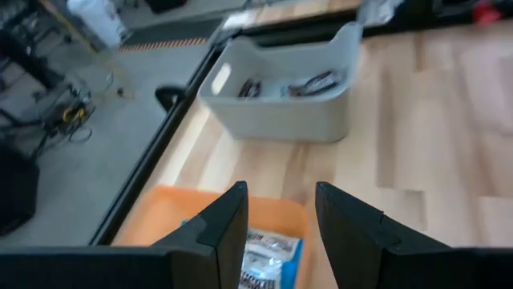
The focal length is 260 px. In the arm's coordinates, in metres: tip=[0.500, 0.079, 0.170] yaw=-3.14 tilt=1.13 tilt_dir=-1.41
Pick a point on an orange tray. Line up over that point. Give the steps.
Orange tray: pixel (168, 205)
Spot straight below the gripper: below the image
Gap right in the image ≈ -0.159 m
Gap up in the image ≈ 0.091 m
Image right, in the arm's axes = (cos(yaw), sin(yaw)) = (cos(-3.14), sin(-3.14)) = (-1.000, -0.002)
Image up, in the arm's axes = (-sin(yaw), cos(yaw)) = (0.002, -1.000)
Move = gap right × image right + gap up × image up = -0.159 × (-1.000, -0.002) + 0.091 × (0.002, -1.000) = (0.159, -0.091) m
Goal = tip + move = (0.500, 0.079) + (0.159, -0.091) = (0.659, -0.012) m
Distance to move = √(0.159² + (-0.091)²) = 0.183 m
Lined up to begin with (within 0.02 m)? 0.183 ≥ 0.02, so no
